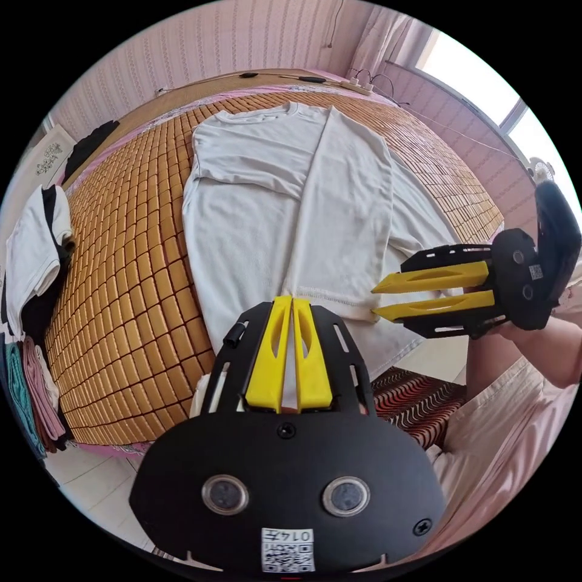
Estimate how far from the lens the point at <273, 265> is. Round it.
roughly 19 centimetres
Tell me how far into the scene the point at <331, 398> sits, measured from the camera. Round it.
roughly 6 centimetres
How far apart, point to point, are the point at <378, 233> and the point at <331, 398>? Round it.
roughly 23 centimetres
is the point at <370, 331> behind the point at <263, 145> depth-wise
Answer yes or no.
no
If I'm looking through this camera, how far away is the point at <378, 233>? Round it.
roughly 21 centimetres
